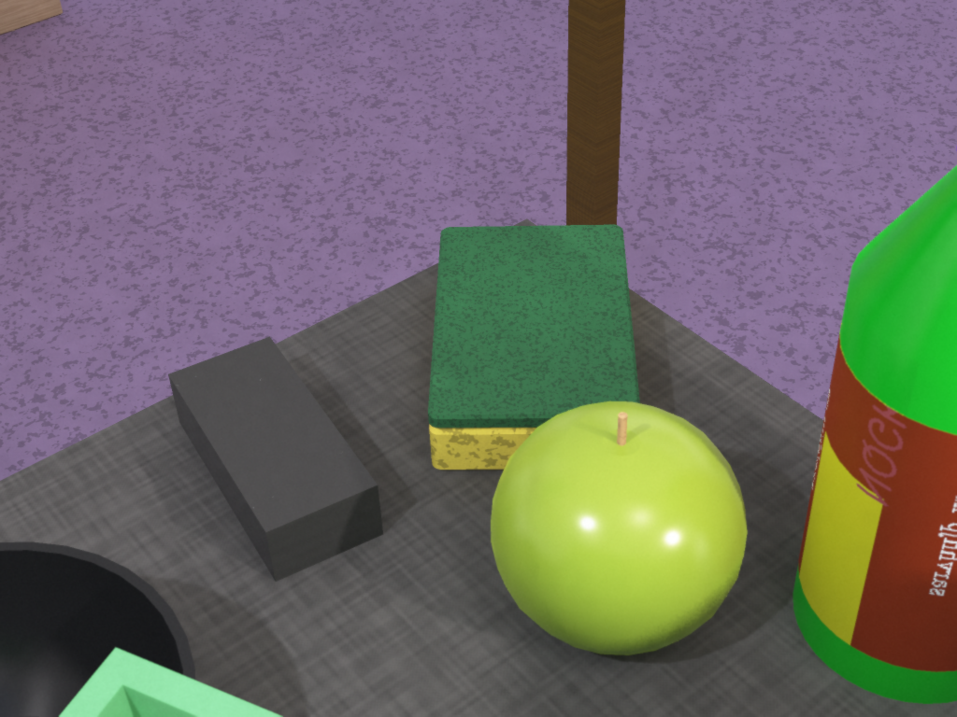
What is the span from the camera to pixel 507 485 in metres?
0.39

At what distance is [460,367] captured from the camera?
0.47 meters

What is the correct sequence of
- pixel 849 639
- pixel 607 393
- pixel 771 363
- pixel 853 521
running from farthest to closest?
1. pixel 771 363
2. pixel 607 393
3. pixel 849 639
4. pixel 853 521

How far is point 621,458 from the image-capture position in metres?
0.37

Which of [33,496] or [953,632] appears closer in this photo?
[953,632]

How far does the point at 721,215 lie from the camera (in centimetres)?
192.7

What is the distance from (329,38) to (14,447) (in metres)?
1.02

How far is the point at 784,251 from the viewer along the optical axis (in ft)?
6.10

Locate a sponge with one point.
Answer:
(524, 335)

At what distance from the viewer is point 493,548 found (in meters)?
0.40

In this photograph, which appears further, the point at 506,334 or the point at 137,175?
the point at 137,175

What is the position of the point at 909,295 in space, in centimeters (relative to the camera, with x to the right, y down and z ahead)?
(10.0, -1.5, 32.1)

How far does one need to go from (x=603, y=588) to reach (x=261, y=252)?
1578 millimetres

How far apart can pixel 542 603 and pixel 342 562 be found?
0.08 m

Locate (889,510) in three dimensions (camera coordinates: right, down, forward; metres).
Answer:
(0.104, 0.038, 0.350)

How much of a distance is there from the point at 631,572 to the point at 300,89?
1.95 meters

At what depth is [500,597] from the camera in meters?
0.42

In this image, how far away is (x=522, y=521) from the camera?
378mm
